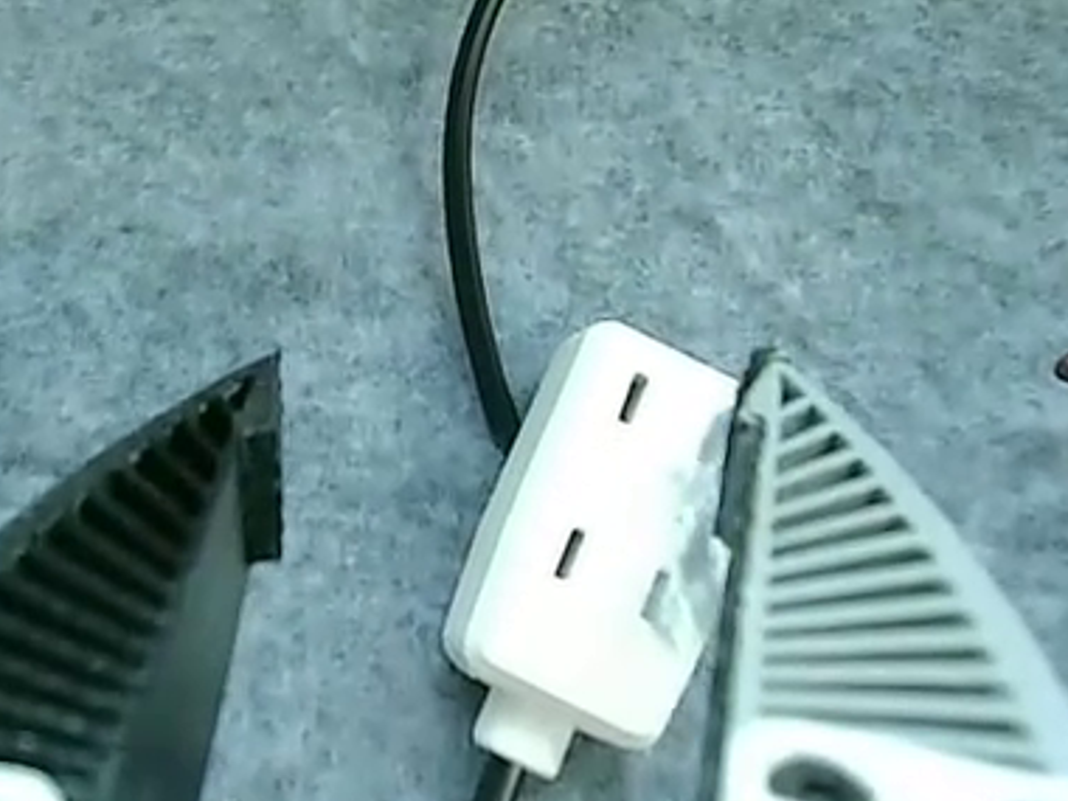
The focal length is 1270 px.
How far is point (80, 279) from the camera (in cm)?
19.0
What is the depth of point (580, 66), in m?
0.212
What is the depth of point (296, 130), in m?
0.203
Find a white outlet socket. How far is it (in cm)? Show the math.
Location: (588, 535)
Endpoints: (515, 769), (688, 354)
Size in pixels = √((688 − 515)² + (769 − 354)²) = 450 px
Physical size ≈ 5.8 cm
Depth = focal length × physical size / size in pixels = 1270 × 5.8 / 450 = 16.4 cm
